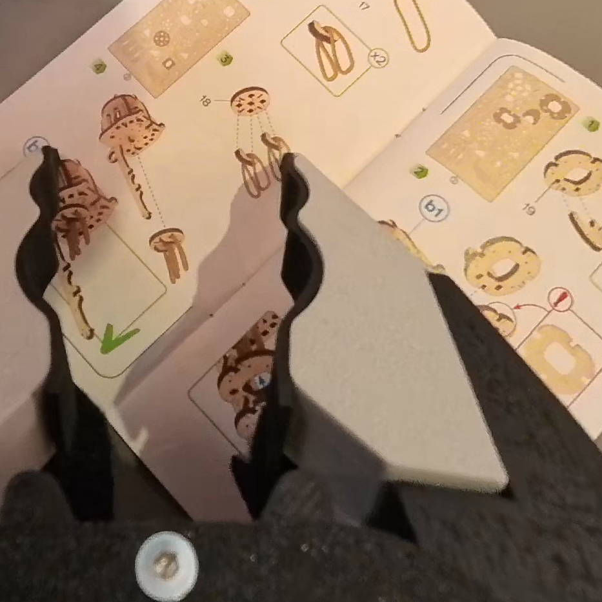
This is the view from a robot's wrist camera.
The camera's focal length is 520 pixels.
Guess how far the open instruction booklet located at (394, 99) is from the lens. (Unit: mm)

About 163 mm.

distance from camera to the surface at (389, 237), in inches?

Close to 4.2 in.

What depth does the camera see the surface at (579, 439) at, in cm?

7.9 cm.

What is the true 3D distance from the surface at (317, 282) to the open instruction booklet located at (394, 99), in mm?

Around 95 mm.

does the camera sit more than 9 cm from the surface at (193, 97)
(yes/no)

yes

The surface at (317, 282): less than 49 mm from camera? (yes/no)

no

